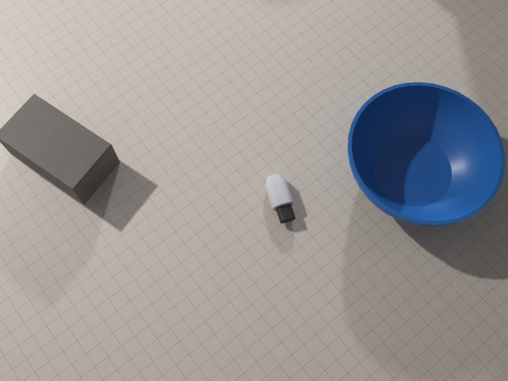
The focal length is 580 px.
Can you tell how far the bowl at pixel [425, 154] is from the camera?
From the look of it, the bowl at pixel [425, 154] is 0.474 m from the camera.

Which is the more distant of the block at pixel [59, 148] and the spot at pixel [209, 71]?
Of the block at pixel [59, 148] and the spot at pixel [209, 71], the more distant from the viewpoint is the spot at pixel [209, 71].

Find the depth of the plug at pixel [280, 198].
The camera is separated from the plug at pixel [280, 198] by 0.448 m.

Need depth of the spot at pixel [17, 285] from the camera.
The camera's distance to the spot at pixel [17, 285] comes out to 0.432 m.

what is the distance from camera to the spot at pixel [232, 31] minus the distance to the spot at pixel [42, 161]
The depth gap between the spot at pixel [42, 161] and the farther spot at pixel [232, 31] is 0.087 m.

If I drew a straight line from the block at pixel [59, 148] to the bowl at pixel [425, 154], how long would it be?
The real-world distance between the block at pixel [59, 148] and the bowl at pixel [425, 154] is approximately 0.292 m.

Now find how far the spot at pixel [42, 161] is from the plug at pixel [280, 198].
A straight line from the plug at pixel [280, 198] to the spot at pixel [42, 161] would be 0.183 m long.

